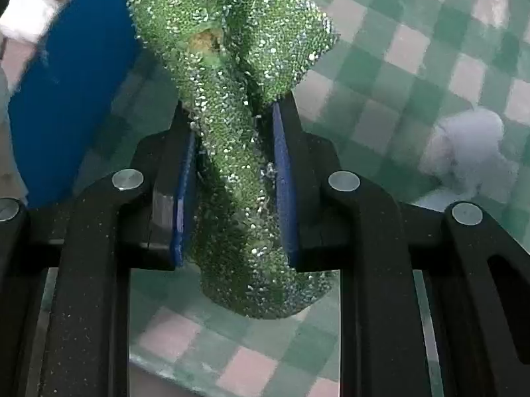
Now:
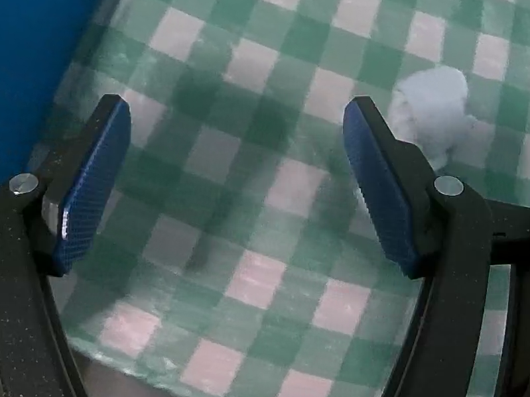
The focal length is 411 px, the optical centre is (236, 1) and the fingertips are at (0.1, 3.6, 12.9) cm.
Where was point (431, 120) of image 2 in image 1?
[468, 157]
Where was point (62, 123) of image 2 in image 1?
[119, 132]
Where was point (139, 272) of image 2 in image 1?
[186, 281]
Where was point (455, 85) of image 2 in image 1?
[492, 127]
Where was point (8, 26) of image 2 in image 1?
[81, 38]
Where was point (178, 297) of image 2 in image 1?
[221, 305]
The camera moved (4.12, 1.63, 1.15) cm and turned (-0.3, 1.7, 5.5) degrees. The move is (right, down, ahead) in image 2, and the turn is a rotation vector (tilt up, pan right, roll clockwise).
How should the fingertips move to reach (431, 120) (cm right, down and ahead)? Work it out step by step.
In image 1: (468, 157)
Lens distortion: too large to triangulate
Depth: about 23.5 cm
Right of the camera: about 12.6 cm
Down from the camera: about 7.7 cm
Offset = (right, down, depth) - fingertips = (12.6, 7.7, 23.5) - (0.1, 3.6, 12.9) = (12.5, 4.1, 10.6) cm
Between the fingers? no
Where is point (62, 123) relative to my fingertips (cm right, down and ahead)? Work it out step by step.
In image 1: (119, 132)
Lens distortion: too large to triangulate
Depth: about 27.4 cm
Right of the camera: about -12.8 cm
Down from the camera: about 9.0 cm
Offset = (right, down, depth) - fingertips = (-12.8, 9.0, 27.4) - (0.1, 3.6, 12.9) = (-12.9, 5.4, 14.5) cm
Between the fingers? no
